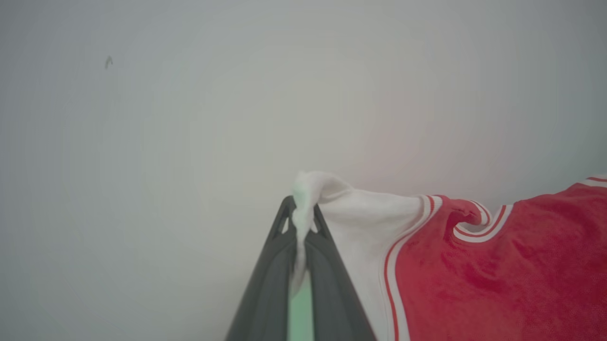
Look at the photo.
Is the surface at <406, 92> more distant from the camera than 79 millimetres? yes
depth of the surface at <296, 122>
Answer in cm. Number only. 17.9
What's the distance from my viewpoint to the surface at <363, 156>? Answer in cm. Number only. 19.3
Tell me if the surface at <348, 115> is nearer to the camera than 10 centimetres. no
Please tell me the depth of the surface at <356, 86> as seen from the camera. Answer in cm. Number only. 17.5
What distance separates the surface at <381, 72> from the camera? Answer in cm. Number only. 17.6
